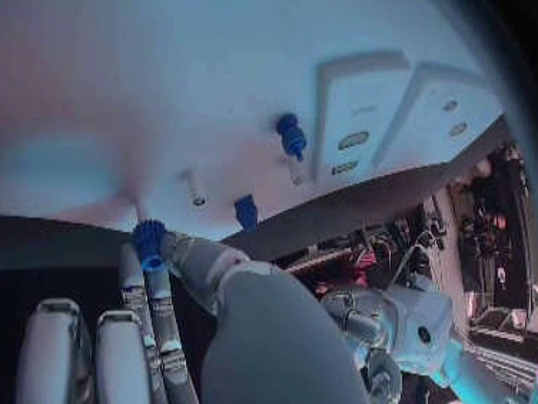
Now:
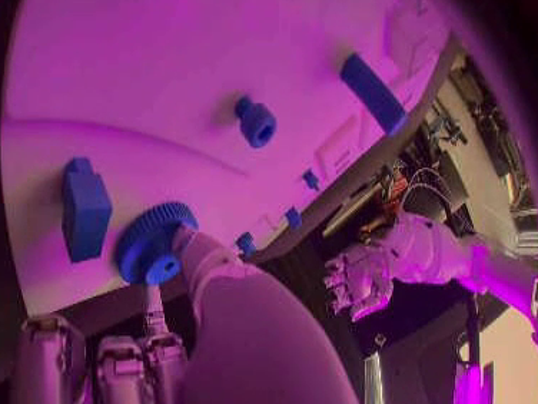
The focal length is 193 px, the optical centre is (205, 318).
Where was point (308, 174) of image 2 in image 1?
[289, 121]
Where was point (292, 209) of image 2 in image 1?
[248, 200]
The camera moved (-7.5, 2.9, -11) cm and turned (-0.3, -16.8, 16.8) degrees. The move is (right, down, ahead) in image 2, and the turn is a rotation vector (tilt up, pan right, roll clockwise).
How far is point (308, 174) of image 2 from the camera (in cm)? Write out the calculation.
Match in image 1: (289, 121)
Lens distortion: too large to triangulate
Estimated depth: about 17.6 cm
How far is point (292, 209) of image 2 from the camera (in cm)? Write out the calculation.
Match in image 1: (248, 200)
Lens distortion: too large to triangulate
Estimated depth: about 25.6 cm
